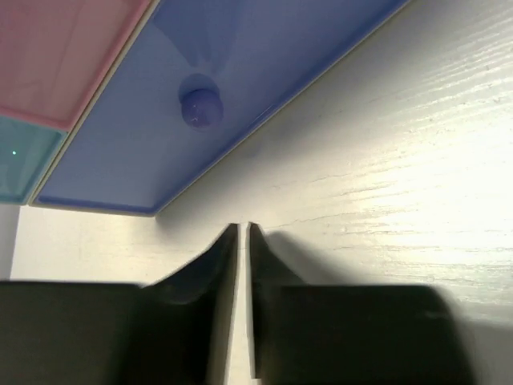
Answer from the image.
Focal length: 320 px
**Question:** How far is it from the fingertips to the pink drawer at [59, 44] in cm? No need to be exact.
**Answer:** 10

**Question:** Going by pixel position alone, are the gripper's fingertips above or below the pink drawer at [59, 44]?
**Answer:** below

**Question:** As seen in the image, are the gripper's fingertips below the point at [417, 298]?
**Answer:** no

